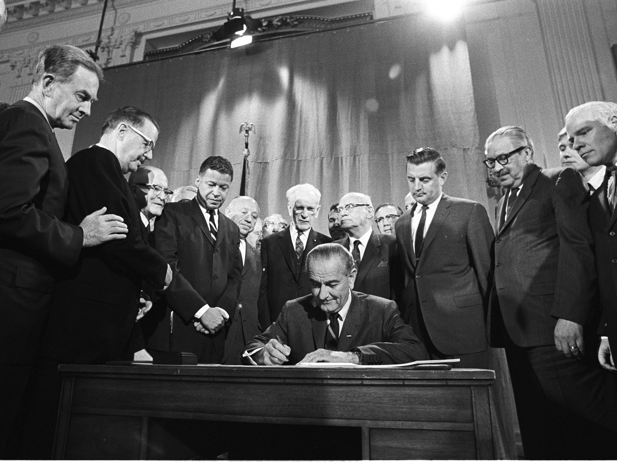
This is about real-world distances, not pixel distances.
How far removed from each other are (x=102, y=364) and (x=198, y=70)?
229 inches

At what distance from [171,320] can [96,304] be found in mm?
1085

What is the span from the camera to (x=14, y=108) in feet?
5.53

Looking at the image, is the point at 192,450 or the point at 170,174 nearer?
the point at 192,450

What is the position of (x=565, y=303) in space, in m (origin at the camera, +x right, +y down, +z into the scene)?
(1.10, 0.31, 2.08)

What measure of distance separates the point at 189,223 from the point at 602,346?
2168 mm

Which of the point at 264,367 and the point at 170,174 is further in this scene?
the point at 170,174

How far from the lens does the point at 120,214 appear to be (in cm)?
182

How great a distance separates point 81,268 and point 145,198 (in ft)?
4.82

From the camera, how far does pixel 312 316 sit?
2138 mm

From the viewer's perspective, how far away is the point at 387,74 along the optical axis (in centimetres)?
583

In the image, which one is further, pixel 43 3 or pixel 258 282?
pixel 43 3

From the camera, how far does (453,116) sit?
5.35m

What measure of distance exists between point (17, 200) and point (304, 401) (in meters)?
1.10

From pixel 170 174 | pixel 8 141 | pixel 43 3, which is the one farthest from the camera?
pixel 43 3

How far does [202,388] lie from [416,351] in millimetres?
922

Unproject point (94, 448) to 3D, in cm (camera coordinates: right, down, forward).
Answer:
(-61, 62, 136)

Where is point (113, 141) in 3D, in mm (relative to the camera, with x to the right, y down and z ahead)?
(-859, -398, 2097)

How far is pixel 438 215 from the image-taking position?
2.70 metres

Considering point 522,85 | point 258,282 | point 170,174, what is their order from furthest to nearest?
point 170,174 → point 522,85 → point 258,282

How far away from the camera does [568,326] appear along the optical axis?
6.80 feet

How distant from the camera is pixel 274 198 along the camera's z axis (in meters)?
5.88

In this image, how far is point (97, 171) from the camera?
6.06 ft
